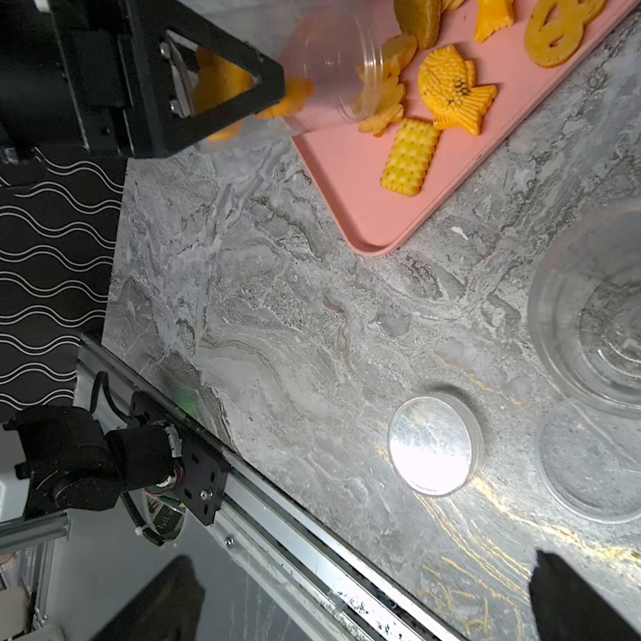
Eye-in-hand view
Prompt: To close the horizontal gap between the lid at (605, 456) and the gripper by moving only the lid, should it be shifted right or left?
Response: Left

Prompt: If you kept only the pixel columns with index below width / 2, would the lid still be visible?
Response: No

